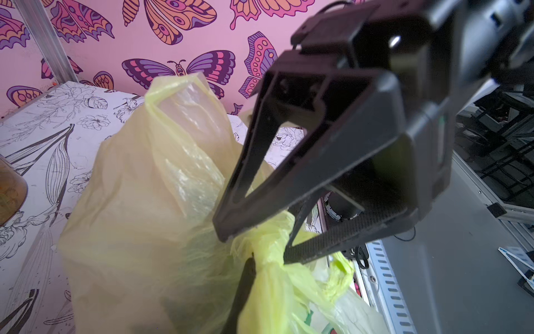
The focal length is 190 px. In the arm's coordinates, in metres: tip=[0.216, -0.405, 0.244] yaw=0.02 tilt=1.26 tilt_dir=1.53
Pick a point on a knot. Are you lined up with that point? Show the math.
Knot: pixel (261, 256)
Where the gripper would land if lowered straight down: (229, 329)
Offset right in the image ≈ 0.000 m
Offset up in the image ≈ 0.003 m
Image right, in the arm's axes = (cos(yaw), sin(yaw)) = (cos(0.02), sin(0.02)) = (1.000, 0.020)
Image up, in the arm's axes = (-sin(yaw), cos(yaw)) = (-0.020, 1.000)
Move = offset right × image right + offset up × image up = 0.000 × (1.000, 0.020) + 0.003 × (-0.020, 1.000) = (0.000, 0.003) m
New position = tip + move = (0.216, -0.405) + (0.000, 0.003) = (0.216, -0.402) m
Distance to move = √(0.000² + 0.003²) = 0.003 m
Lined up (within 0.02 m)? 0.003 < 0.02, so yes
